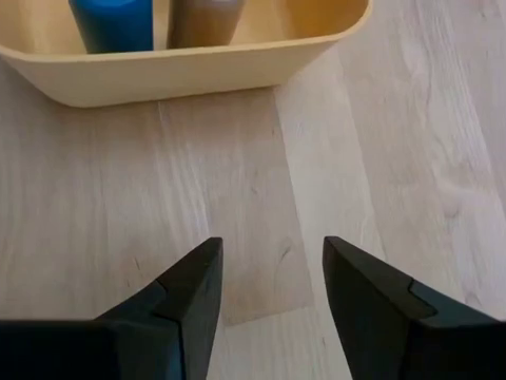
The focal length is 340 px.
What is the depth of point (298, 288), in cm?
17.2
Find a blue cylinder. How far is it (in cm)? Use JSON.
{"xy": [116, 21], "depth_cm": 11.6}
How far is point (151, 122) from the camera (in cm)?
16.9
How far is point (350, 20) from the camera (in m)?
0.143
